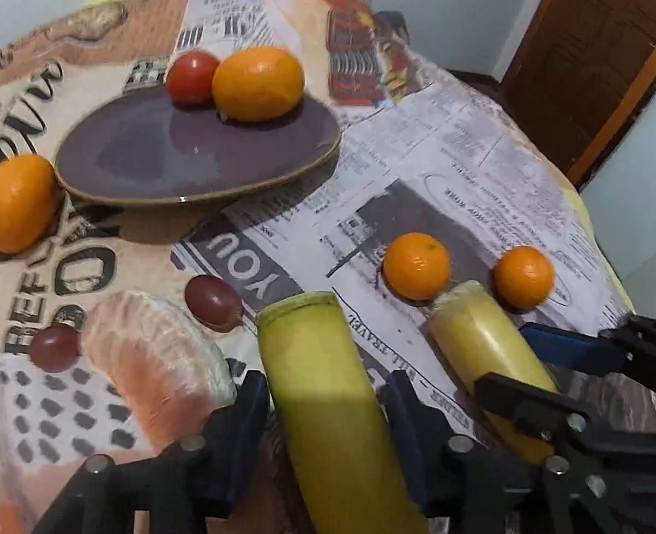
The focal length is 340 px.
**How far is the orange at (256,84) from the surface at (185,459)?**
21.6 centimeters

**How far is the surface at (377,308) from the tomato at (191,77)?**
21.4 centimeters

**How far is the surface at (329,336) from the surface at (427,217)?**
12.2 centimeters

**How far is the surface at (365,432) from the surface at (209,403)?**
5.5 centimeters

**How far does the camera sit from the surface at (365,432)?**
9.6 centimeters

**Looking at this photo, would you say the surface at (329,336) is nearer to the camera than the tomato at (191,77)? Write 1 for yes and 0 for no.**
1

